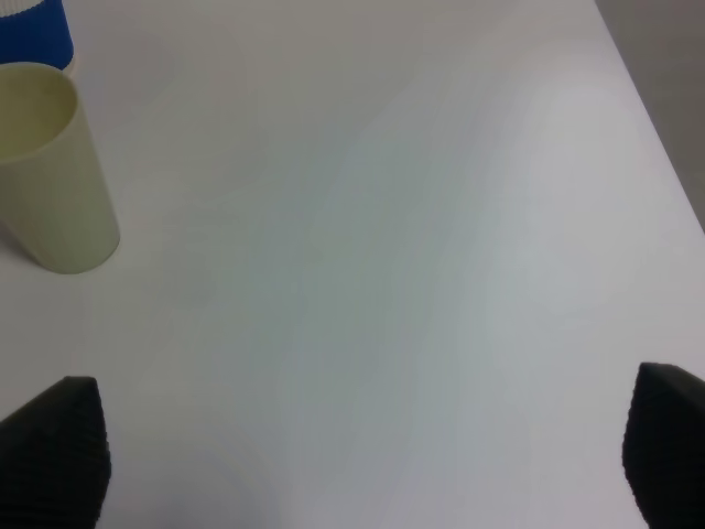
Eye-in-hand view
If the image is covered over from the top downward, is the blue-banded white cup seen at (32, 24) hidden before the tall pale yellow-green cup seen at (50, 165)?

yes

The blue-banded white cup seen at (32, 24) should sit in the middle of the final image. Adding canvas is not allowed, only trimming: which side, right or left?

right

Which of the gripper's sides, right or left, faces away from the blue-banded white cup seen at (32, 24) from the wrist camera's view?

right

